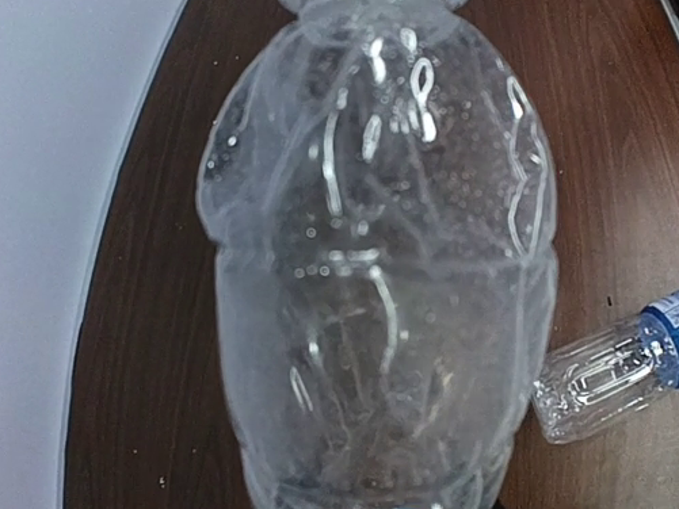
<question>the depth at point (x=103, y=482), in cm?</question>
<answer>~42.5 cm</answer>
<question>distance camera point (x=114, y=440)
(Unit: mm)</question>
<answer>~436 mm</answer>
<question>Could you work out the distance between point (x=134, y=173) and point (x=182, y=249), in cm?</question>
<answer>~16.4 cm</answer>
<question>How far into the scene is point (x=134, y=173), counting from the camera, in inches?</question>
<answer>~22.1 in</answer>
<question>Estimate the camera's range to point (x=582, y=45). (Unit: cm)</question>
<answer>~38.6 cm</answer>
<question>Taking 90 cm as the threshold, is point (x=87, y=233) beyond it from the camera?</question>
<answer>No</answer>
